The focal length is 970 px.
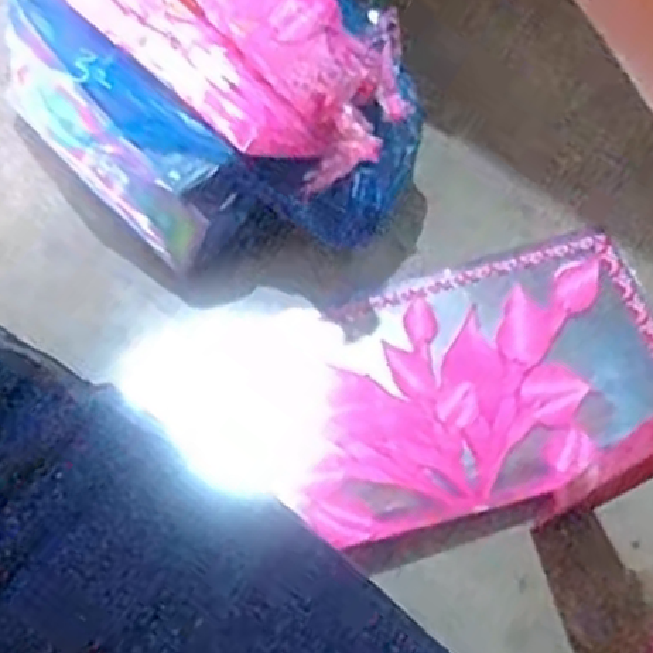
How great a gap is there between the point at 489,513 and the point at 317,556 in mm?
346

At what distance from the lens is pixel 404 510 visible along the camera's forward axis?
2.964 feet

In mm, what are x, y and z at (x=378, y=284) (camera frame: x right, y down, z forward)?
(55, -44, 1029)

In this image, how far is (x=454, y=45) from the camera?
1085 mm

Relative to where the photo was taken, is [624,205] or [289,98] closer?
[289,98]

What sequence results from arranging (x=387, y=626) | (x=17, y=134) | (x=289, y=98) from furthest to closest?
(x=17, y=134) → (x=289, y=98) → (x=387, y=626)

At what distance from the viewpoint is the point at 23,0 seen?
3.279ft

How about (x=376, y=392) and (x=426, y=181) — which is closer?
(x=376, y=392)

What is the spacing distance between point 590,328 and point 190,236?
1.372 ft

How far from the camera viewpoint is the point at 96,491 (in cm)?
56.3

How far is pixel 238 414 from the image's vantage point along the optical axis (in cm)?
95.6

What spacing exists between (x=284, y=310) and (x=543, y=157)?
1.105 ft

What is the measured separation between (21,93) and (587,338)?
2.167 feet

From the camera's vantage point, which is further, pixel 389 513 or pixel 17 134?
pixel 17 134

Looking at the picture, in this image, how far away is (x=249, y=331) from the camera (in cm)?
99.6

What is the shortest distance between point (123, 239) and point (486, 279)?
392 millimetres

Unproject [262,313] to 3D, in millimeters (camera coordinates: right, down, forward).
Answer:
(-67, -14, 1003)

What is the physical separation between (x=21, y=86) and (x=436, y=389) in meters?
0.556

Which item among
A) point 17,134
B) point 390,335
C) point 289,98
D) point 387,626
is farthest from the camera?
point 17,134

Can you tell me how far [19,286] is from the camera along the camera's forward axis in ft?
3.379

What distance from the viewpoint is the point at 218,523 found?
0.580 metres

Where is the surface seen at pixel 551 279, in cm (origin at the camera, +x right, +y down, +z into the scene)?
(23.8, -5.0, 102.9)

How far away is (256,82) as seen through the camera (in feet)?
2.944
